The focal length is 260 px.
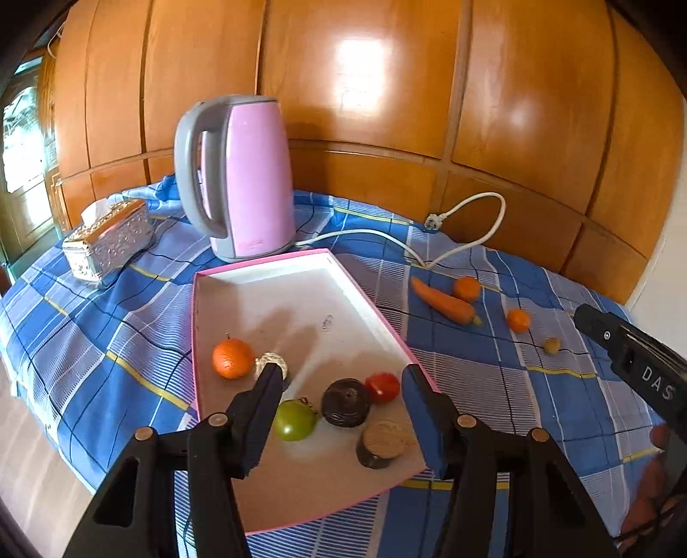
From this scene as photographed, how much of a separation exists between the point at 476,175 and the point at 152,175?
0.81 m

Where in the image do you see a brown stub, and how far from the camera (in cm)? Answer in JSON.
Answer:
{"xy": [382, 442], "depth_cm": 16.7}

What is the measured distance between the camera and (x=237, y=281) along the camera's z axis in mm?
329

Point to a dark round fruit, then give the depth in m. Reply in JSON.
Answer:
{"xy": [346, 402], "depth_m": 0.196}

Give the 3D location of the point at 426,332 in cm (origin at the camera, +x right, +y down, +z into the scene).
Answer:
(10.1, 4.0, 30.2)

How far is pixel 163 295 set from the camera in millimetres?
312

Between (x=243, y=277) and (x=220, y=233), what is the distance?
2.74 inches

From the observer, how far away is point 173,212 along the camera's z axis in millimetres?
510

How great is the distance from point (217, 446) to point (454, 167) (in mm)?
542

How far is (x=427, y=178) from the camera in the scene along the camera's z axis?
0.46m

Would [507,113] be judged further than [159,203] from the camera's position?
No

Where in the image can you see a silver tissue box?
[107, 238]

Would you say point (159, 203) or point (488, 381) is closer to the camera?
point (488, 381)

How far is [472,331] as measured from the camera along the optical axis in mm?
315

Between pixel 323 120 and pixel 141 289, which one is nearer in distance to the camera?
pixel 141 289

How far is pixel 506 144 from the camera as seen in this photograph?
0.37 metres

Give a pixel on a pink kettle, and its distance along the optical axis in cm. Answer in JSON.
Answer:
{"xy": [241, 180], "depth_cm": 29.4}

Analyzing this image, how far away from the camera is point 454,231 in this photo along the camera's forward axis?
1.663 feet

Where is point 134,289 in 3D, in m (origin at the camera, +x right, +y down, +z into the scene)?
(-0.318, -0.016, 0.315)

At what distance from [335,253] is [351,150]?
0.22 metres

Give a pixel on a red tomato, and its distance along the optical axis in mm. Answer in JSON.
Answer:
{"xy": [382, 387], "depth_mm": 211}

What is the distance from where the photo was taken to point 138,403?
0.597ft

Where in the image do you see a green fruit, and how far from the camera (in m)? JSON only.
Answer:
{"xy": [294, 420], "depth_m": 0.174}
